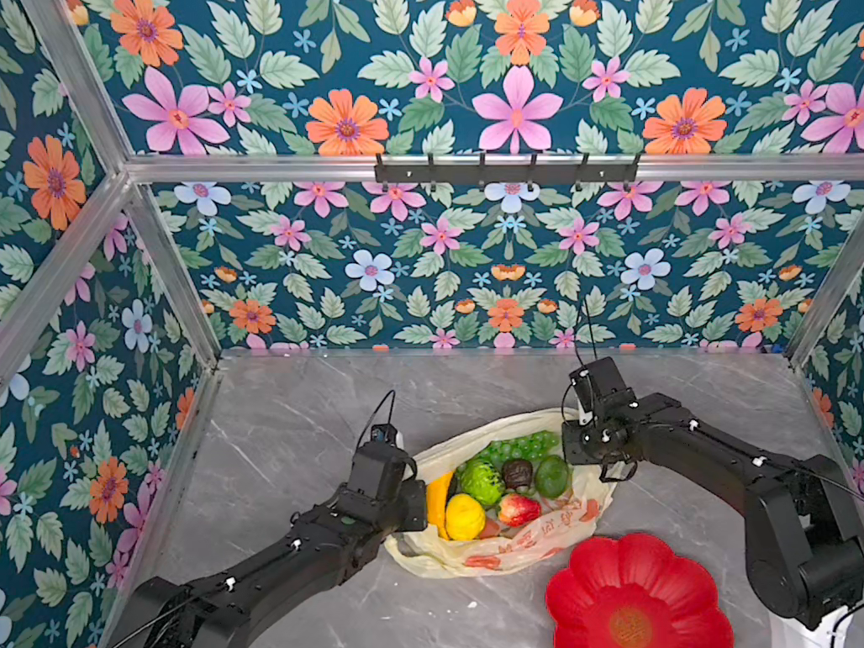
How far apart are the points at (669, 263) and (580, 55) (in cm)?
41.3
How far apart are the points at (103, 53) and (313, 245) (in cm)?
38.5
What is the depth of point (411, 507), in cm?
82.7
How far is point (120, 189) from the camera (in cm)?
94.7
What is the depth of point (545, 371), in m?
1.21
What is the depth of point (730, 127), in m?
0.92
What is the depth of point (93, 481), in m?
0.92
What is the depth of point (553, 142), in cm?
93.8
